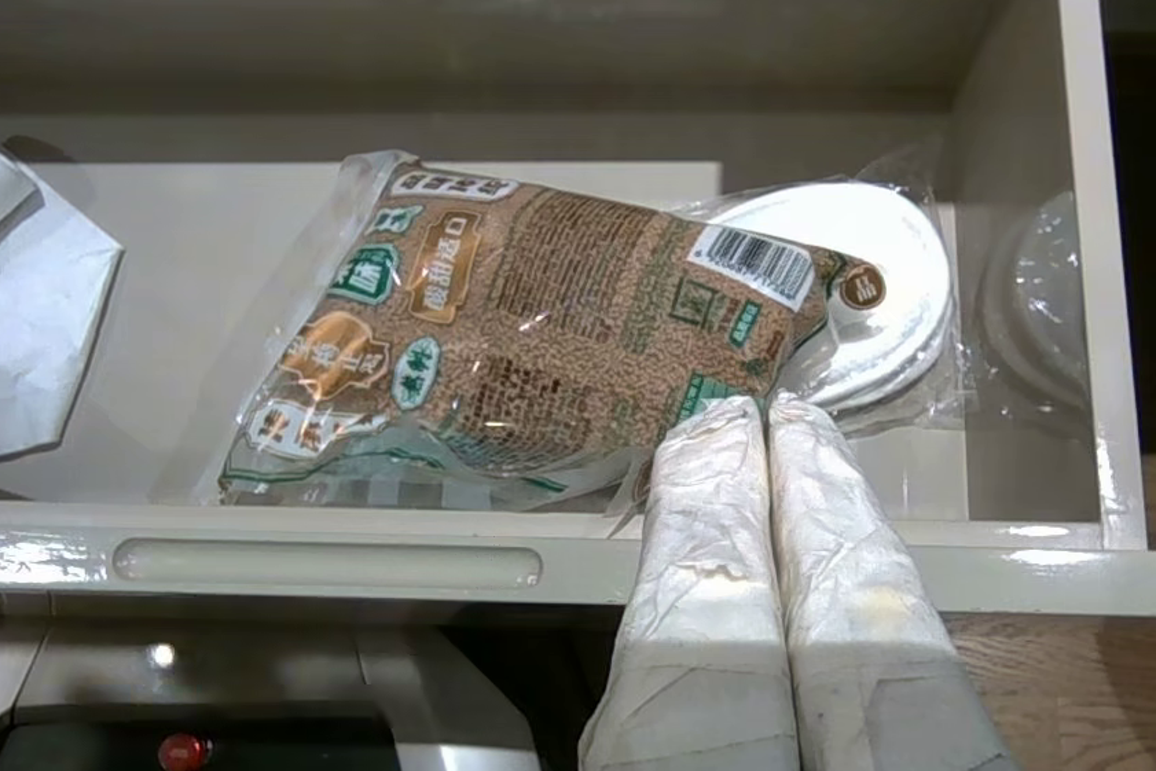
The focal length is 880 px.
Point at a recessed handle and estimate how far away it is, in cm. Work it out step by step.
Position in the image: (329, 561)
Opposite edges: (113, 560), (542, 568)
Apparent size = √((542 − 113)² + (568 − 560)²) = 429 px
Real size ≈ 9.8 cm
Depth = focal length × real size / apparent size = 880 × 9.8 / 429 = 20.1 cm
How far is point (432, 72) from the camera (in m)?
0.428
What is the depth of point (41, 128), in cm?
43.5
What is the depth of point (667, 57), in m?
0.416
